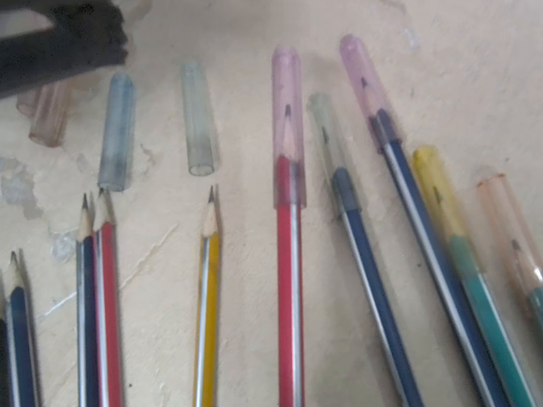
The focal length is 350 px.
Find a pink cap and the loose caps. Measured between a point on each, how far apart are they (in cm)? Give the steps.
Pink cap: pixel (288, 115), depth ≈ 14.4 cm
Loose caps: pixel (116, 131), depth ≈ 14.7 cm
Gap in the image plane ≈ 7.2 cm
Depth gap = 14.7 - 14.4 = 0.3 cm
Total distance = √(gap in the image plane² + depth gap²) = √(7.2² + 0.3²) = 7.2 cm
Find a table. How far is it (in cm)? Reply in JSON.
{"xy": [529, 18], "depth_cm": 14.3}
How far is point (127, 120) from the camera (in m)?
0.15
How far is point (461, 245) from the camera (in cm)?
12.2
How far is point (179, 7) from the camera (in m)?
0.16
